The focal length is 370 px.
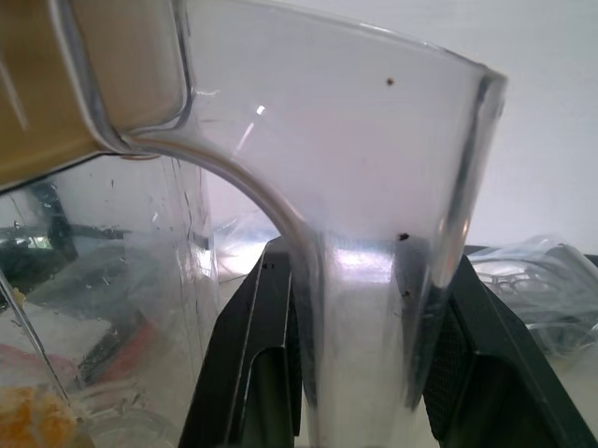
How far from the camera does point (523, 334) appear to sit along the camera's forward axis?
62 mm

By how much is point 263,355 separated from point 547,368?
46mm

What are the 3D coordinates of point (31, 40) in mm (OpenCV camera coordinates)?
(-56, -39, 78)

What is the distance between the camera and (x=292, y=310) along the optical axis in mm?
67

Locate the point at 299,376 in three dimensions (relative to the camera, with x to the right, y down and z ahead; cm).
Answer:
(0.1, 2.9, 7.0)

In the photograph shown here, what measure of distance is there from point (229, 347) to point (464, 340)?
0.039 m

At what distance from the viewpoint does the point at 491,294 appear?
0.069m

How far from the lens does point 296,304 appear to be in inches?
2.84

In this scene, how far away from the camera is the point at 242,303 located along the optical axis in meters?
0.067

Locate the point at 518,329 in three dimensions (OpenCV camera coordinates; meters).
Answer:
(0.039, 0.018, 0.063)

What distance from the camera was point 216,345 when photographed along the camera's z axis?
0.060 m

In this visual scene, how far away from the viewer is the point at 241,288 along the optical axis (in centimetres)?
7.1

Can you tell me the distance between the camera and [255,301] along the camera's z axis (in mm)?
67

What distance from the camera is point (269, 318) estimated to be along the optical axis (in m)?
0.064
